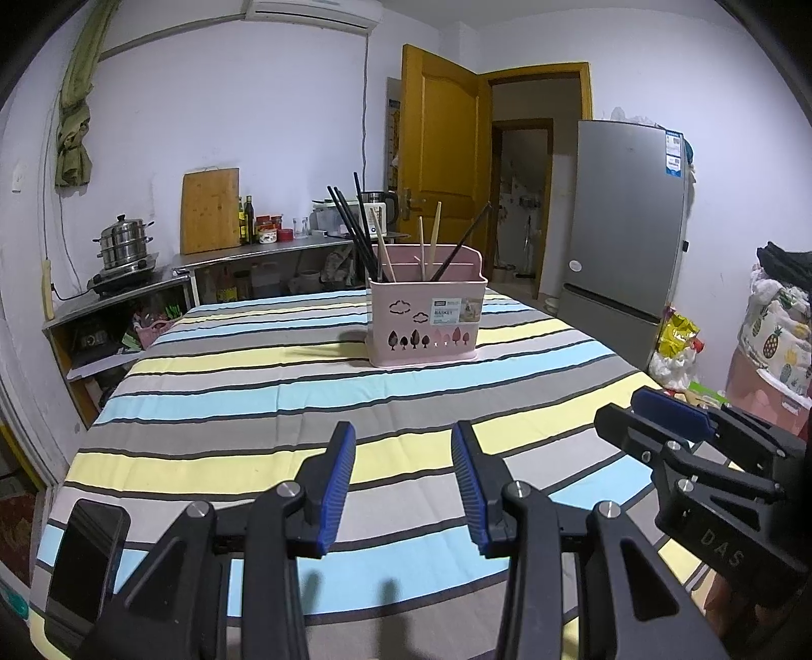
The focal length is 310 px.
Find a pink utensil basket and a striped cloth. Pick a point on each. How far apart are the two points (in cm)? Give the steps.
Pink utensil basket: at (418, 322), depth: about 37.6 cm
Striped cloth: at (246, 390), depth: about 32.2 cm
Difference in the image plane: about 21.2 cm
Depth difference = 37.6 - 32.2 = 5.4 cm
Total distance = sqrt(difference in the image plane^2 + depth difference^2) = sqrt(21.2^2 + 5.4^2) = 21.9 cm
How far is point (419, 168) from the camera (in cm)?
160.0
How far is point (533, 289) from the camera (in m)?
3.176
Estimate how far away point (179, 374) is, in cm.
34.0
